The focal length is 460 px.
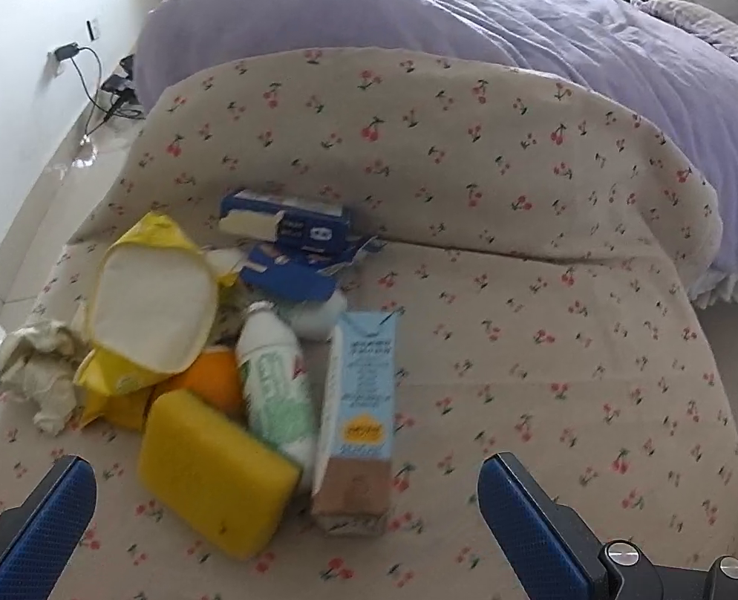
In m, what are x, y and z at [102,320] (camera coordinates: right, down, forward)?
(-0.148, 0.010, 0.225)

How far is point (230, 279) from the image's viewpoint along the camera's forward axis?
0.286 m

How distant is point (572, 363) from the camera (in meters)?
0.310

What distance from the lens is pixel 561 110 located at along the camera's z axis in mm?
316

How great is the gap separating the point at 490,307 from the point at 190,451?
23.7 centimetres

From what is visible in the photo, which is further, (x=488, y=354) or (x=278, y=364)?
(x=488, y=354)

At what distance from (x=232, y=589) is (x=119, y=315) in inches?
6.61

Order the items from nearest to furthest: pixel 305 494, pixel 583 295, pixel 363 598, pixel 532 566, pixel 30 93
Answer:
pixel 532 566 → pixel 363 598 → pixel 305 494 → pixel 583 295 → pixel 30 93

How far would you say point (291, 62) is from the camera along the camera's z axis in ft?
0.963

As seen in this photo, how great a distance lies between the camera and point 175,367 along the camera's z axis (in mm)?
246

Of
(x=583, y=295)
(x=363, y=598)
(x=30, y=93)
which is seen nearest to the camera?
(x=363, y=598)

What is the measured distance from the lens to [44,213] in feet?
3.101

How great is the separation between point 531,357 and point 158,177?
0.318m

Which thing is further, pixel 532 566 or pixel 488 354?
pixel 488 354

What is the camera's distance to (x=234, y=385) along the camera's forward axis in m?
0.261

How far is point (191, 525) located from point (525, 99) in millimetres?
366

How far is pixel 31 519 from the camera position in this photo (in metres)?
0.064

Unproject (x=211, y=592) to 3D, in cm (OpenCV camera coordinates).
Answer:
(-8.0, 15.9, 20.0)

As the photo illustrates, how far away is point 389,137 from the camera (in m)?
0.311

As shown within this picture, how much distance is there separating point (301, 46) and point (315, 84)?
0.033 m

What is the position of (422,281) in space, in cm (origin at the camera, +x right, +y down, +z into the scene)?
(4.2, -1.4, 35.7)

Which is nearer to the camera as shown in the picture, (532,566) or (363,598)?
(532,566)

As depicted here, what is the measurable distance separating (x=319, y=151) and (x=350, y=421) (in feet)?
0.632
